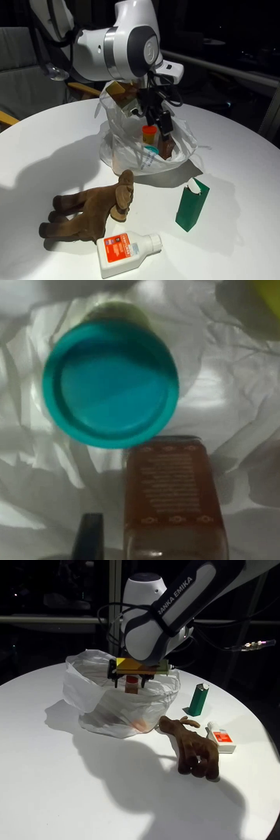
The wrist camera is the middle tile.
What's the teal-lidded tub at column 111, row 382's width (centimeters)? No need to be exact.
5 centimeters.

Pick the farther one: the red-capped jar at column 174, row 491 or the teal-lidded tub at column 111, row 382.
The red-capped jar.

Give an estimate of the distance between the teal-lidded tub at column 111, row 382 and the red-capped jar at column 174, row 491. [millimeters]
55 millimeters.

